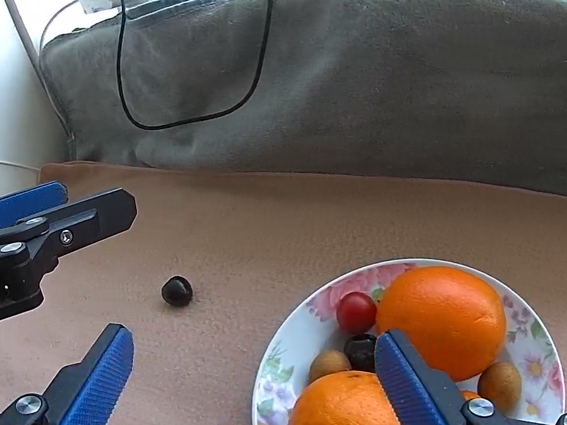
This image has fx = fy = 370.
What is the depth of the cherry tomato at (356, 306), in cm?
22.4
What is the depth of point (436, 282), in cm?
17.0
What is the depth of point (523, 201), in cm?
25.3
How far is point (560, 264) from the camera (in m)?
0.21
